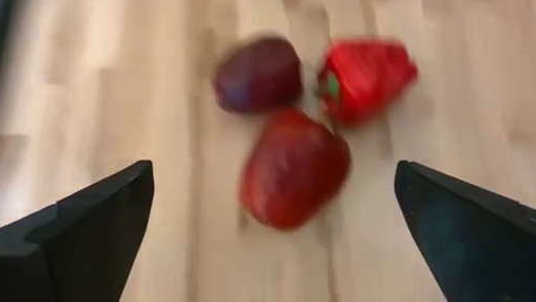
Which side of the red pepper located at <367, 73> needs a block so the dark maroon pepper located at <257, 76> can't slide sideways into it, left or right, from the camera's view?
1: right
2: left
2: left
Would a small rightward step of the gripper, as seen by the wrist camera, shrink its side-to-side gap to the red pepper located at <367, 73>?
1: no
2: yes
2: yes
